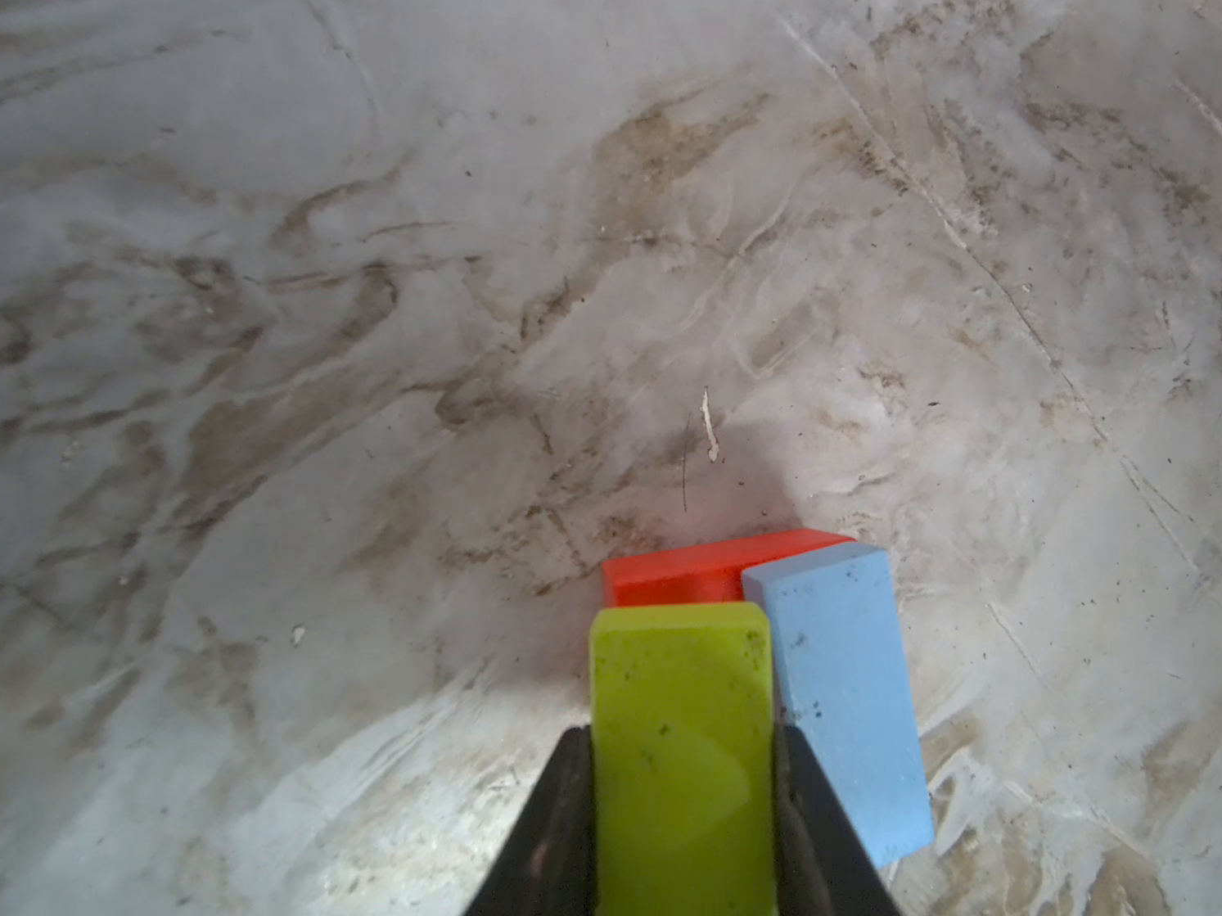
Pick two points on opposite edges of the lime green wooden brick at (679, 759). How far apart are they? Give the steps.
Actual size ≈ 2.8 cm
Endpoints: (594, 760), (771, 759)
Size in pixels = √((771 - 594)² + (760 - 759)²) = 177 px
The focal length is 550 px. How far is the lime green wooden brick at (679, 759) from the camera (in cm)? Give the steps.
Distance = focal length × actual size / size in pixels = 550 × 2.8 / 177 = 8.7 cm
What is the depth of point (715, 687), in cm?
8.9
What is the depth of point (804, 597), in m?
0.113
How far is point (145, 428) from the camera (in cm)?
12.4
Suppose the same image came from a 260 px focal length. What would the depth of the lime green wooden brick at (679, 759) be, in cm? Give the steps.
Distance = focal length × actual size / size in pixels = 260 × 2.8 / 177 = 4.1 cm
